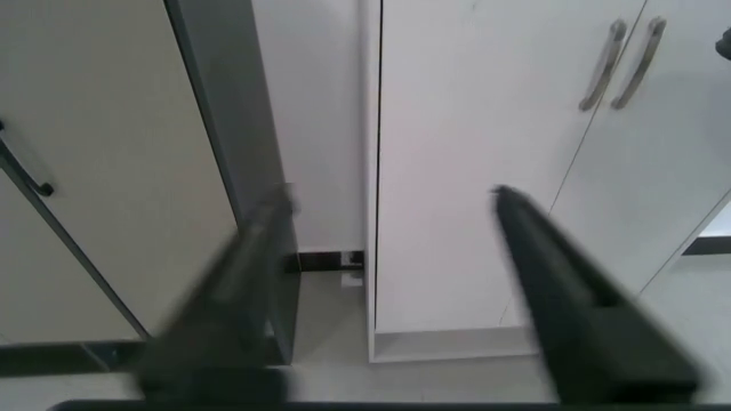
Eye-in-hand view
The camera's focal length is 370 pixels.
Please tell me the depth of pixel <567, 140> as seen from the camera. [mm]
447 millimetres
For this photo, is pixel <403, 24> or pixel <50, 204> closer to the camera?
pixel <403, 24>
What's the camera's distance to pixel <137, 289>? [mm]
581 millimetres
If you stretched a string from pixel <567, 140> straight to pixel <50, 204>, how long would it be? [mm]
642 millimetres
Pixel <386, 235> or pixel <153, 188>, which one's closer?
pixel <153, 188>
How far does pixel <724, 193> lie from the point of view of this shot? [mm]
506 millimetres
